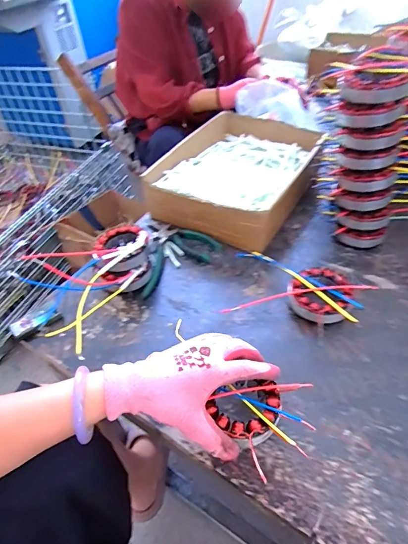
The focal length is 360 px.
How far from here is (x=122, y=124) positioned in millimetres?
1139

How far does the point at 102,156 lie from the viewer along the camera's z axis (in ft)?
4.308

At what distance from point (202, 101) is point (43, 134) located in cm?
78.3

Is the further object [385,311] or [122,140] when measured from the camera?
[122,140]

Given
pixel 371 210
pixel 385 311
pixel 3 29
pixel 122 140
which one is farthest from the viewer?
pixel 3 29

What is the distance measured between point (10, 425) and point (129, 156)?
0.999 meters

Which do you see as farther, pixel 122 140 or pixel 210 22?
pixel 122 140

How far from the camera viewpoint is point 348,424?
15.70 inches

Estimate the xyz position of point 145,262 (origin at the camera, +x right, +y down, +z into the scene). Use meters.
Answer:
(-0.089, -0.014, 0.544)

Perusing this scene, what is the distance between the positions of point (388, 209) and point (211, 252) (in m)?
0.290

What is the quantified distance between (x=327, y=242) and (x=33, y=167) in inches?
53.16

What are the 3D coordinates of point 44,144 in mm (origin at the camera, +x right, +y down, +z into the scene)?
(-649, -516, 1450)

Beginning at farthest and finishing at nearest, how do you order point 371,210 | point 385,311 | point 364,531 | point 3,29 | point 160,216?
point 3,29, point 160,216, point 371,210, point 385,311, point 364,531

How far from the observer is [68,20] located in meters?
1.641

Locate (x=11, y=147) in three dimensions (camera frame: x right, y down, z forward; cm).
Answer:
(-85.5, -55.1, 158.5)

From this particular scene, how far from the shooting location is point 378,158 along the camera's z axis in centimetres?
50.9

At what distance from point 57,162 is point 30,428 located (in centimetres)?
126.8

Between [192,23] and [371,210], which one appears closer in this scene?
[371,210]

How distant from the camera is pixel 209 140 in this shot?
29.81 inches

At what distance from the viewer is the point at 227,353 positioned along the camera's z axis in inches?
14.57

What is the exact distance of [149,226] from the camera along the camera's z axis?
2.155ft

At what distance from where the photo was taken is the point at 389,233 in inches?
24.23

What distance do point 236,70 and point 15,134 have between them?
0.990 meters
